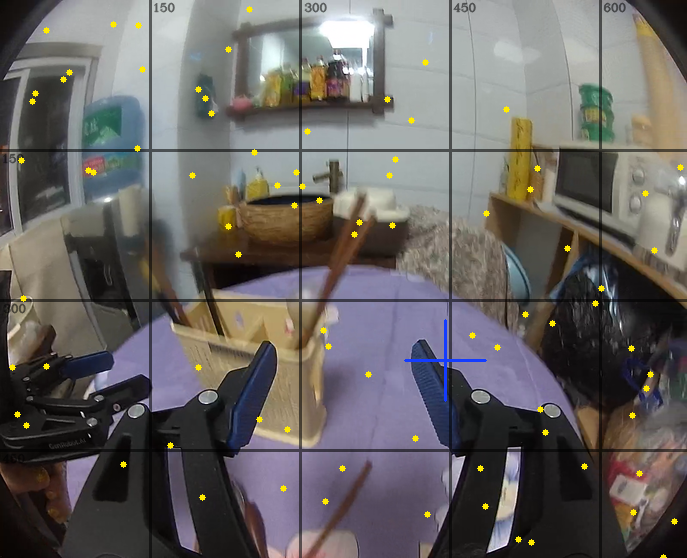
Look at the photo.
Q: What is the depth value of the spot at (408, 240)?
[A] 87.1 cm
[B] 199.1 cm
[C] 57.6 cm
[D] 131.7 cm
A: [A]
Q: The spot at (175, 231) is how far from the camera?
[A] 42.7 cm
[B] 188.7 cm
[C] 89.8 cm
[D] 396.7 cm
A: [C]
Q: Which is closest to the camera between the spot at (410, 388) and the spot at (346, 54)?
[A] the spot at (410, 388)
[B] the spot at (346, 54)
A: [A]
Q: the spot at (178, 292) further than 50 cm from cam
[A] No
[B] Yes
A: [B]
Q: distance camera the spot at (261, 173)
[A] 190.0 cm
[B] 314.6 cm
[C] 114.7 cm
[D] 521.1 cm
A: [C]
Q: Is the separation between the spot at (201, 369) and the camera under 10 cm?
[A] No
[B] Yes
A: [A]
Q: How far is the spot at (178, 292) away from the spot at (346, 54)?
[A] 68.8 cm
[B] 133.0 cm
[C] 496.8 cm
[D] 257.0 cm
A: [B]
